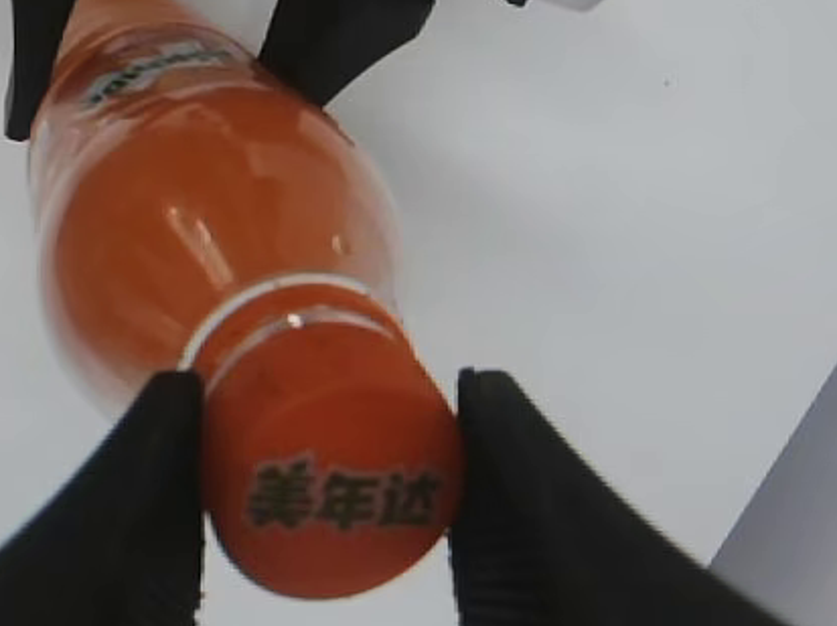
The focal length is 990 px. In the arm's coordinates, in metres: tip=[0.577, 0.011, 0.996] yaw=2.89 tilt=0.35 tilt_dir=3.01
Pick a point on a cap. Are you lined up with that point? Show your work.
Cap: at (329, 473)
Where the gripper would land: (333, 453)
Gap right in the image ≈ -0.006 m
Gap up in the image ≈ 0.008 m (measured parallel to the ground, though from here the point appears below the landing spot)
Image right, in the arm's axes = (cos(yaw), sin(yaw)) = (cos(2.89), sin(2.89)) = (-0.969, 0.249)
Image up, in the arm's axes = (-sin(yaw), cos(yaw)) = (-0.249, -0.969)
Move = gap right × image right + gap up × image up = -0.006 × (-0.969, 0.249) + 0.008 × (-0.249, -0.969) = (0.004, -0.009) m
Goal = tip + move = (0.577, 0.011) + (0.004, -0.009) = (0.581, 0.002) m
Distance to move = √(0.004² + (-0.009)²) = 0.010 m
Lined up (within 0.02 m)? 0.010 < 0.02, so yes
